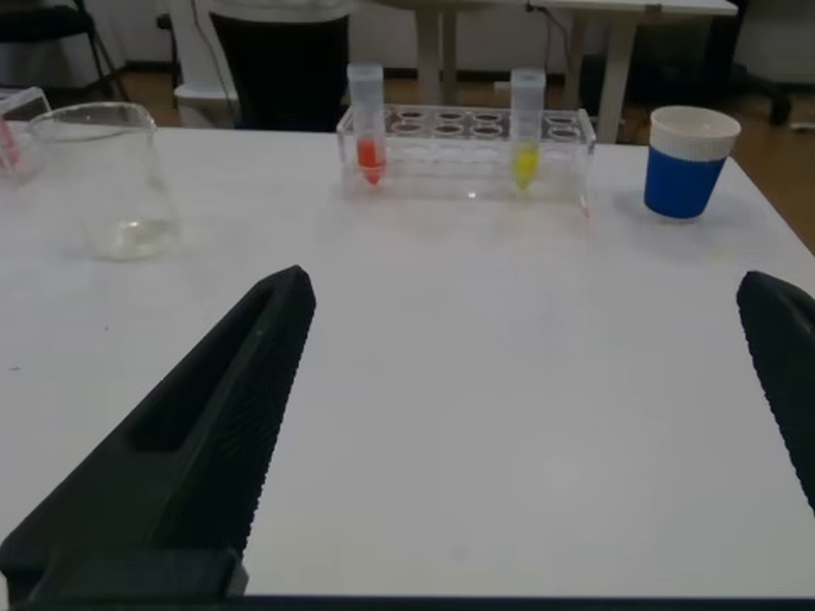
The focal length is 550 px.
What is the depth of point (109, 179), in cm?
41.9
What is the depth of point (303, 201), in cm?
55.3
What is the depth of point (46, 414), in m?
0.33
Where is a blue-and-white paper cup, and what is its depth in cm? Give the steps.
Position in the image: (683, 185)
Opposite edges: (687, 217), (696, 107)
Span in the image = √((696 - 687)² + (217 - 107)²) = 110 px
Physical span ≈ 10.4 cm
Distance = focal length · physical span / span in the image = 550 · 10.4 / 110 = 52.0 cm
